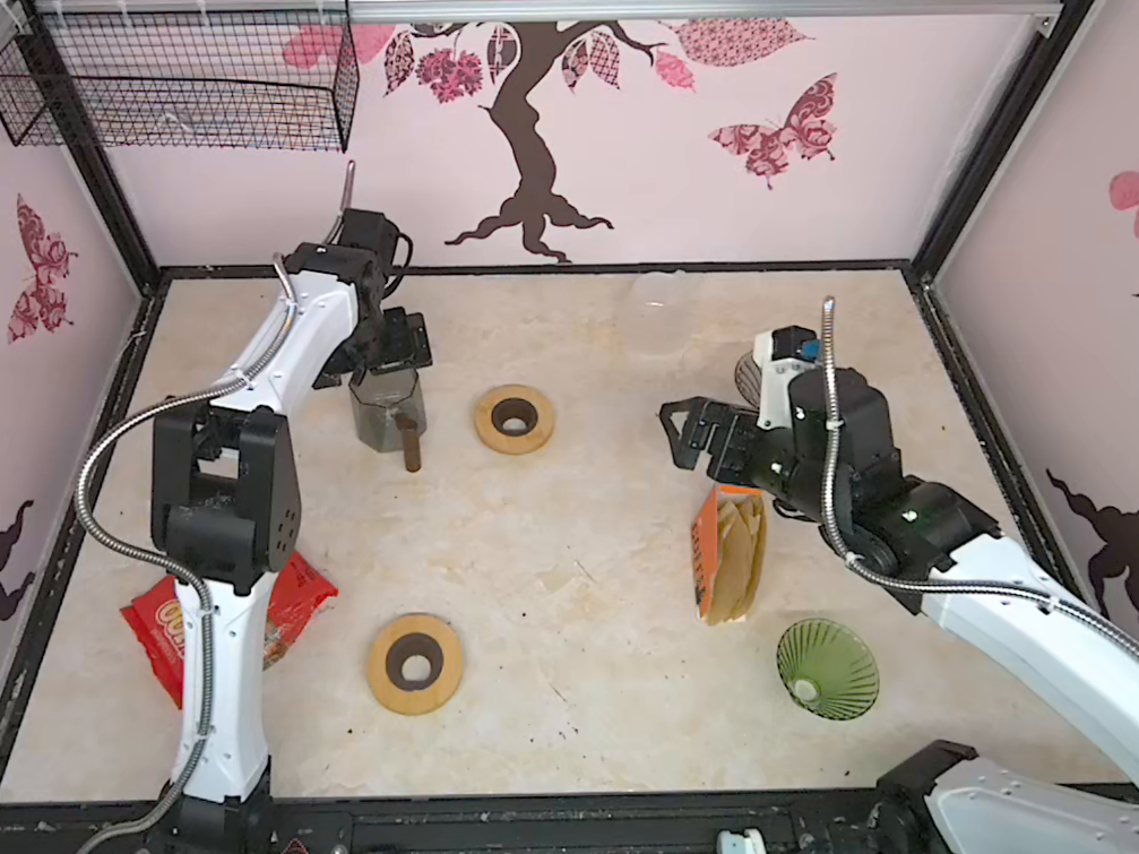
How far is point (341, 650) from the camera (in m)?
0.876
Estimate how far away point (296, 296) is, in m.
0.691
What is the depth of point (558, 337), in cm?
115.9
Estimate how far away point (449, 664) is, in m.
0.851
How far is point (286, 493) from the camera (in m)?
0.600
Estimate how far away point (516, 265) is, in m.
1.252
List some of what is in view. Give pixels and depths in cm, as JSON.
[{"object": "translucent plastic cup", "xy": [658, 310], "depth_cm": 115.3}]
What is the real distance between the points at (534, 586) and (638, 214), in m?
0.583
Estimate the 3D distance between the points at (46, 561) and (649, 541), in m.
0.721
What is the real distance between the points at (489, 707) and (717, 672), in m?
0.244
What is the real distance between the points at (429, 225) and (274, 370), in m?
0.636
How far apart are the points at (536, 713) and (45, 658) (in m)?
0.521
